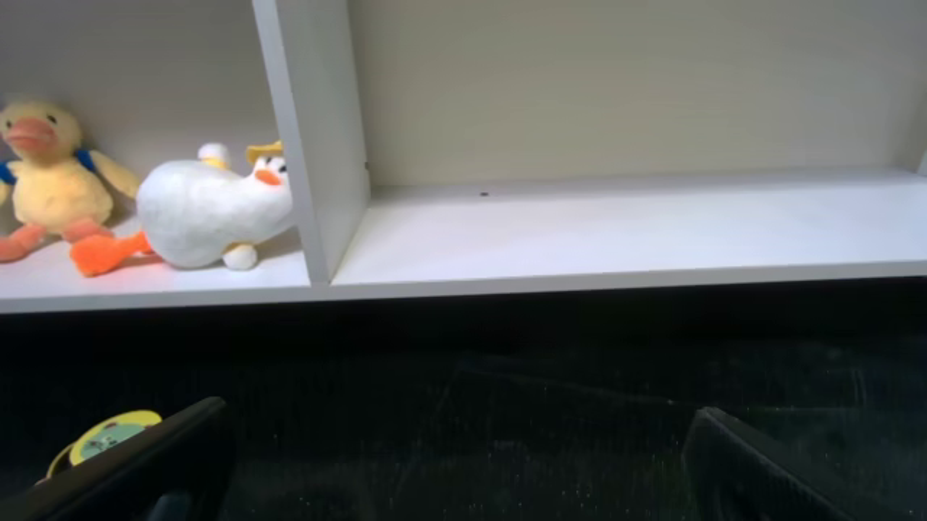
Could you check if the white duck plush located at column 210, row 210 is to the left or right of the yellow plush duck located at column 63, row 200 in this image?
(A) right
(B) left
A
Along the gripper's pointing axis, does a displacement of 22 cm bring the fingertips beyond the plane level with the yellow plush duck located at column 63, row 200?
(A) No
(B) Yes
A
